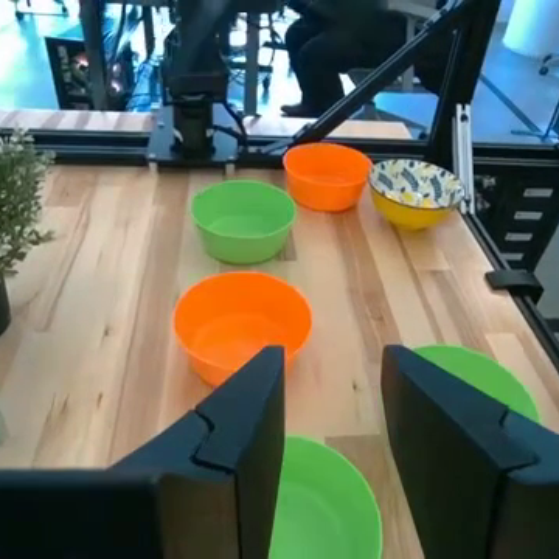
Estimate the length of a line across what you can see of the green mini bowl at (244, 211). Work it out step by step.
Actual size ≈ 11.5 cm
Edge pixels: (194, 222), (294, 222)
Size in pixels = 294 - 194 = 100 px
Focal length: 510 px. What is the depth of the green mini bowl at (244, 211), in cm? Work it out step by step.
Distance from the camera = focal length × actual size / size in pixels = 510 × 11.5 / 100 = 58.6 cm
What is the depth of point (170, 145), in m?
0.720
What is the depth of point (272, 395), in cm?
8.1
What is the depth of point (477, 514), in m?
0.064
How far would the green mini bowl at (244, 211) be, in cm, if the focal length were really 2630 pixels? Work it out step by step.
Distance from the camera = focal length × actual size / size in pixels = 2630 × 11.5 / 100 = 302.4 cm
